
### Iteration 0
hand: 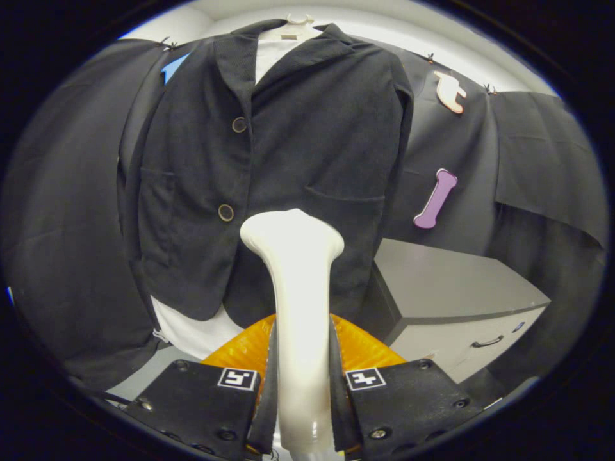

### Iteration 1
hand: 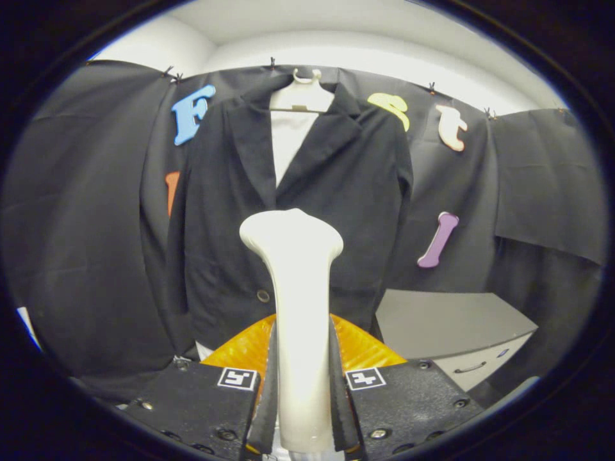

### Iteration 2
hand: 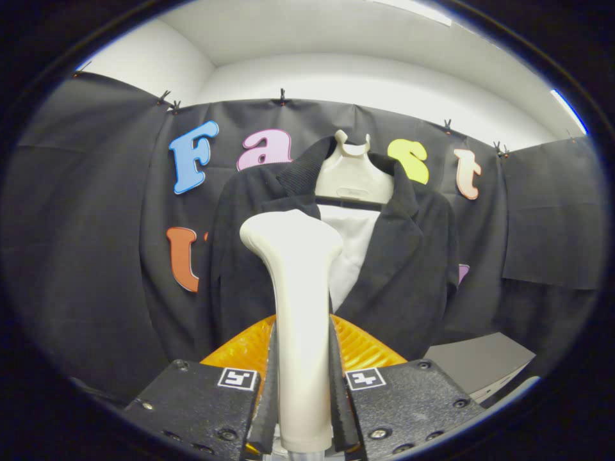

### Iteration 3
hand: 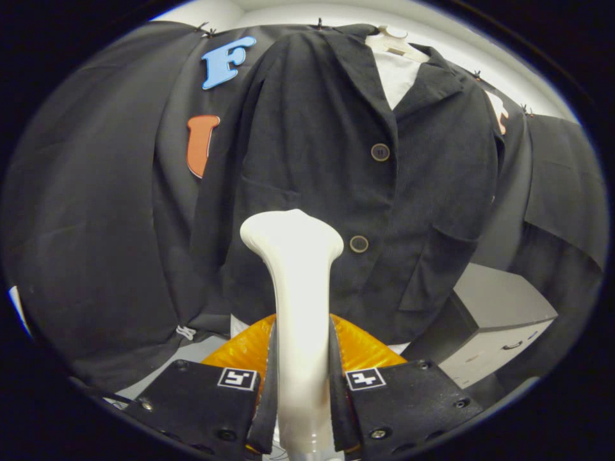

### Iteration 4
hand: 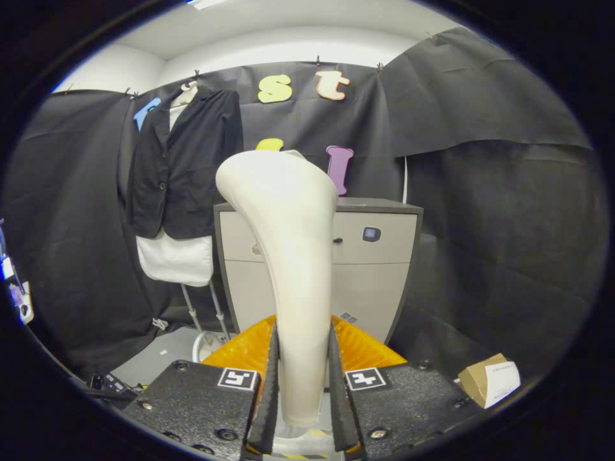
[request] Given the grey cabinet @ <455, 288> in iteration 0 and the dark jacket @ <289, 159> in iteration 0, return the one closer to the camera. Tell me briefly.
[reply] The dark jacket, I think.
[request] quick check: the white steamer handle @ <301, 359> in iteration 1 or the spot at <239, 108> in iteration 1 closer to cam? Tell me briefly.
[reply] The white steamer handle @ <301, 359> in iteration 1, by the look of it.
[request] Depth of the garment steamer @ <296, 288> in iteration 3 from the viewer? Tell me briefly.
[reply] About 12.4 centimetres from the camera.
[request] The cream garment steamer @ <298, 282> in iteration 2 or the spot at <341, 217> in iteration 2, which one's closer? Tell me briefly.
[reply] The cream garment steamer @ <298, 282> in iteration 2 is closer to the camera.
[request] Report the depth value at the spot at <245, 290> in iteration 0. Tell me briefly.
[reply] 25.5 centimetres.
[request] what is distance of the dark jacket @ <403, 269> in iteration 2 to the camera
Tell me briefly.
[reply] 27.1 centimetres.
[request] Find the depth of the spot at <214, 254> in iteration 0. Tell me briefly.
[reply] Approximately 24.1 centimetres.
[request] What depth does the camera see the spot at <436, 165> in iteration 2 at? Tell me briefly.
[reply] It's 71.7 centimetres away.
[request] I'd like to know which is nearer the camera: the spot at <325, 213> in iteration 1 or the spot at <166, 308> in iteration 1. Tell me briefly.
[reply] Should be the spot at <325, 213> in iteration 1.
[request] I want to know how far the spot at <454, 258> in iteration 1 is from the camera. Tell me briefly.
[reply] Estimated at 81.4 centimetres.
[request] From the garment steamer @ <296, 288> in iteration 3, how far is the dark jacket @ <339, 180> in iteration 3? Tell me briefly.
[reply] 15.3 centimetres
